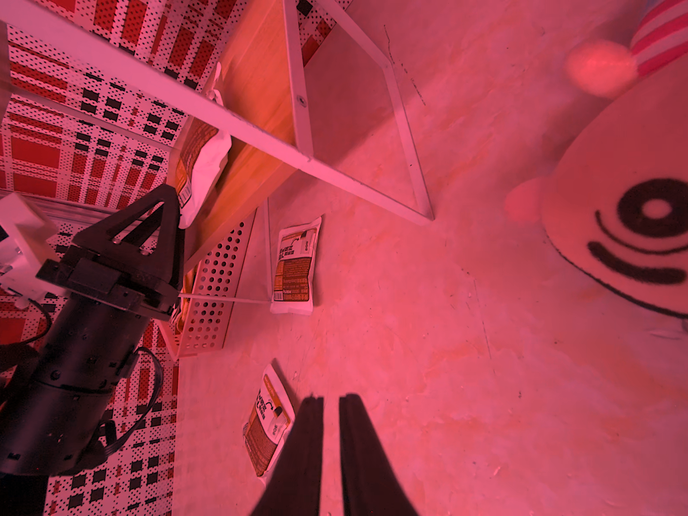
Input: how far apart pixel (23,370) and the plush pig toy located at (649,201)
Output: Roughly 358mm.
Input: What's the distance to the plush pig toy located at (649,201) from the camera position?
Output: Roughly 119mm.
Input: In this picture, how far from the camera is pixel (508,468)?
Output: Roughly 213mm.
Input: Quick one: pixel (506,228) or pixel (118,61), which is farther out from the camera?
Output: Pixel (506,228).
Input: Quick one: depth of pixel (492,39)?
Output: Roughly 269mm.
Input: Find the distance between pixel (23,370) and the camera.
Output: Roughly 186mm.
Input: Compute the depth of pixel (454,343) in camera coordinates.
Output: Roughly 252mm.
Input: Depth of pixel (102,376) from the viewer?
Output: Roughly 205mm.
